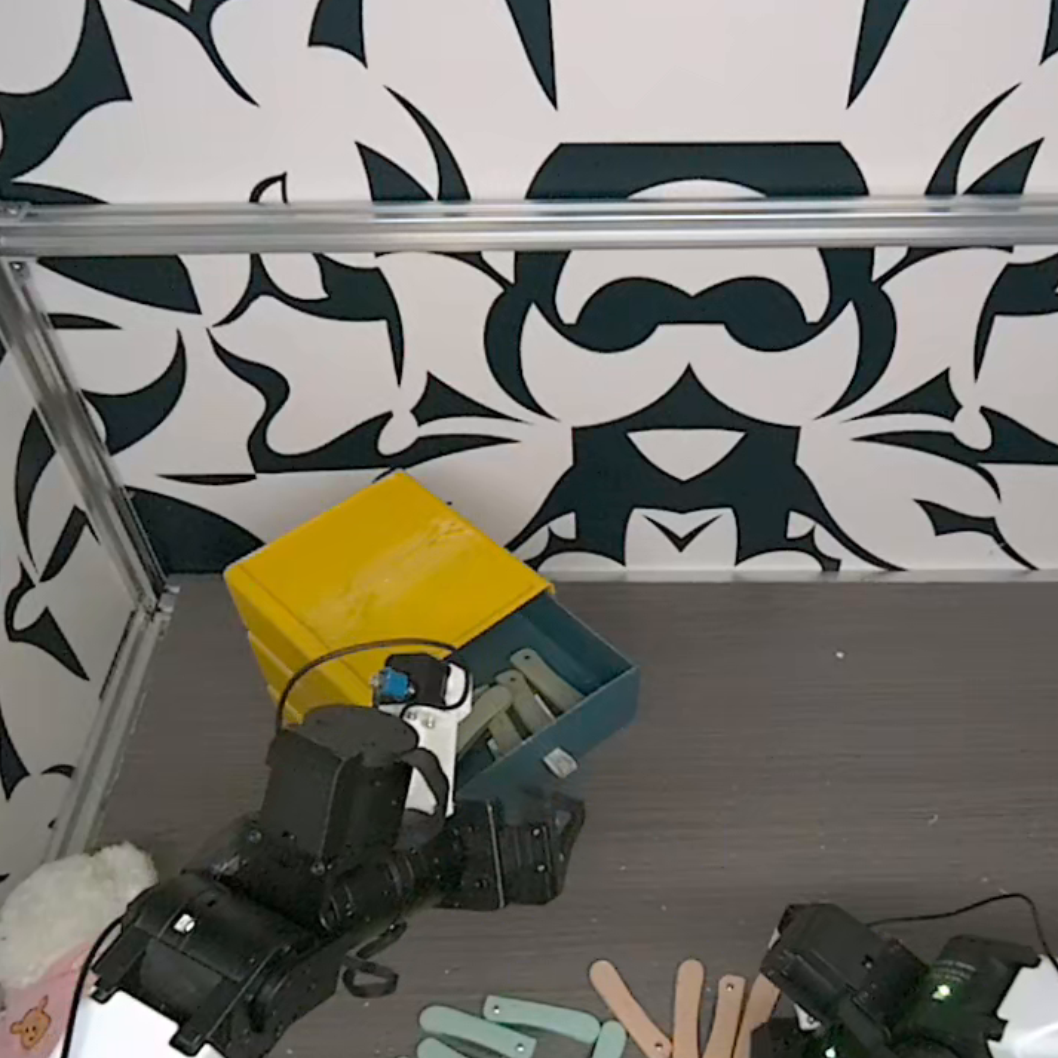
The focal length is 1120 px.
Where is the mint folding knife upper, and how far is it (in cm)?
(439, 1021), 90.7 cm
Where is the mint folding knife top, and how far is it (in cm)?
(579, 1029), 90.8 cm
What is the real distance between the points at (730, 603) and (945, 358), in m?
0.350
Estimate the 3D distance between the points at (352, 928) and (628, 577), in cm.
77.6
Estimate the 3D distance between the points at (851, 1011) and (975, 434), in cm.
69.9
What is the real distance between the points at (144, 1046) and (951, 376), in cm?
92.4
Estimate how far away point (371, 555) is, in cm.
94.1
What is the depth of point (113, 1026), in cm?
46.6
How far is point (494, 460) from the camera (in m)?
1.153
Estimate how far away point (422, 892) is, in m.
0.601
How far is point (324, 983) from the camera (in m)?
0.512
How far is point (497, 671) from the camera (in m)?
0.933
